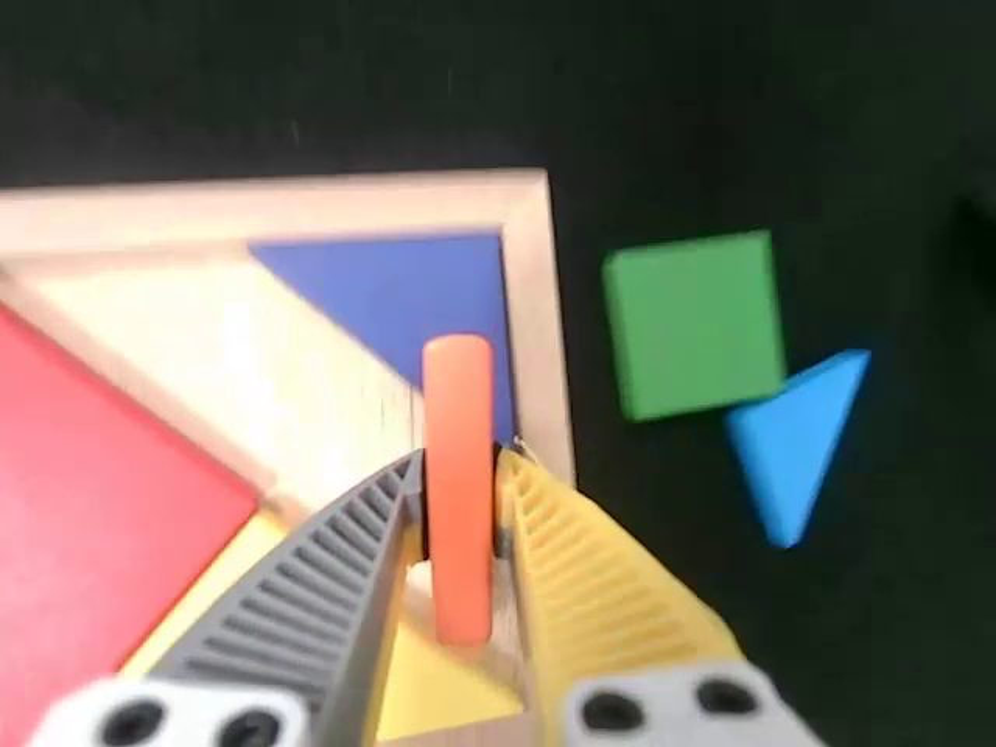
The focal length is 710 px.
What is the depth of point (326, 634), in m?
0.09
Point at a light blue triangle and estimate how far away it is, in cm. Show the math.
Pixel: (797, 438)
Endpoints: (731, 413), (832, 452)
Apparent span = √((832 - 731)² + (452 - 413)²) = 108 px
Physical span ≈ 2.5 cm
Distance from the camera = focal length × physical span / apparent span = 710 × 2.5 / 108 = 16.4 cm
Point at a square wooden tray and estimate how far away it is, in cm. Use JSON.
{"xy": [533, 312], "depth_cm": 14.9}
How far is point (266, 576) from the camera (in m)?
0.09
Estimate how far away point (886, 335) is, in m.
0.17
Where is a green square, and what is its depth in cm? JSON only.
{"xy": [696, 322], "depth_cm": 15.0}
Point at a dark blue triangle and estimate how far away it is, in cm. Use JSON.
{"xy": [397, 287], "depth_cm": 14.4}
